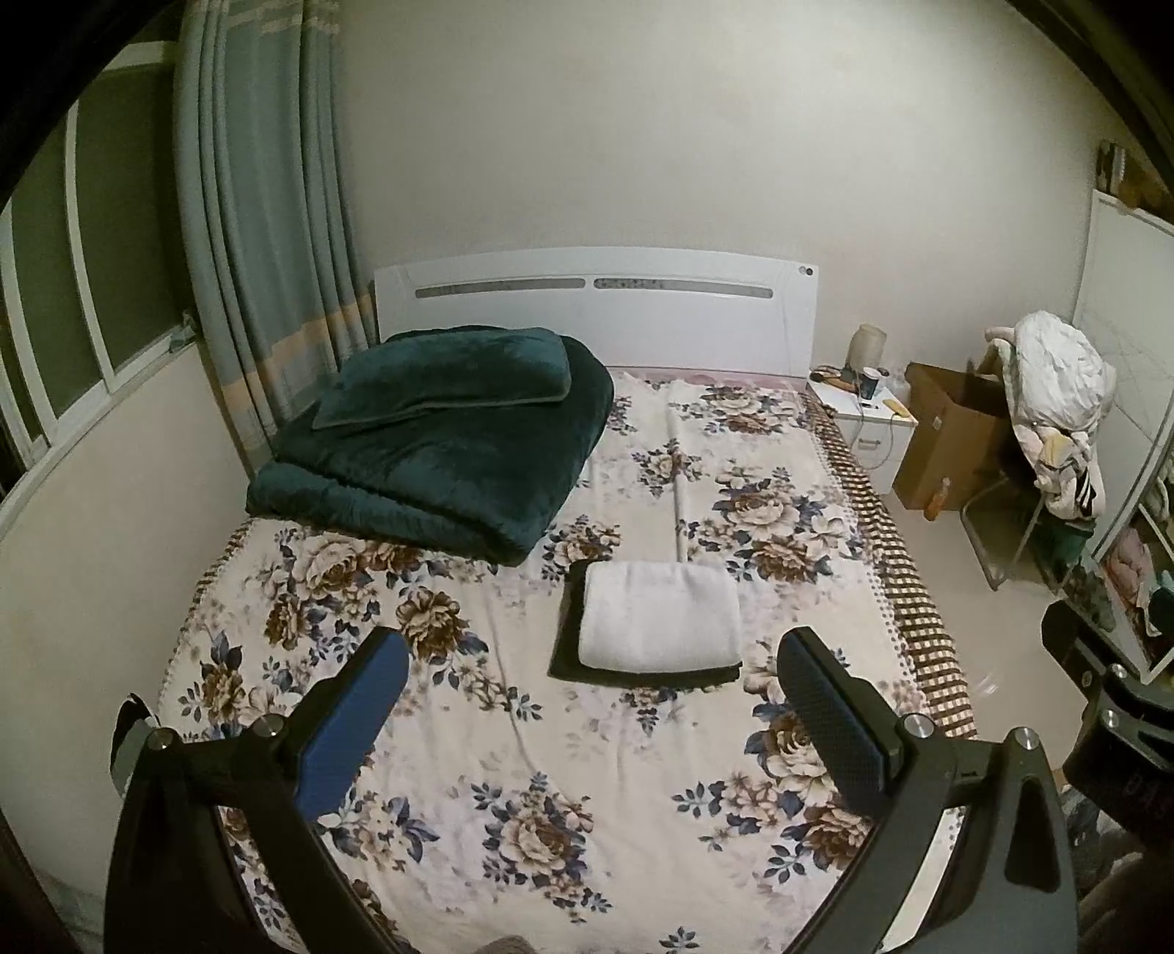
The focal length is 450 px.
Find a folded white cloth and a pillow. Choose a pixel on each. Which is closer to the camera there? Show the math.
Folded white cloth: pixel (659, 617), depth: about 68.7 cm
Pillow: pixel (458, 373), depth: about 104.4 cm
Comparison: 68.7 < 104.4
Closer to the camera: folded white cloth
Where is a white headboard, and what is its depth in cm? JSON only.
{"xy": [595, 301], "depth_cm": 155.1}
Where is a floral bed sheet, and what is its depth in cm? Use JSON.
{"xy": [456, 734], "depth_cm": 61.5}
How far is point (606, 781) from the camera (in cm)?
55.9
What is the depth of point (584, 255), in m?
1.466
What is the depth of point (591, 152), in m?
1.231
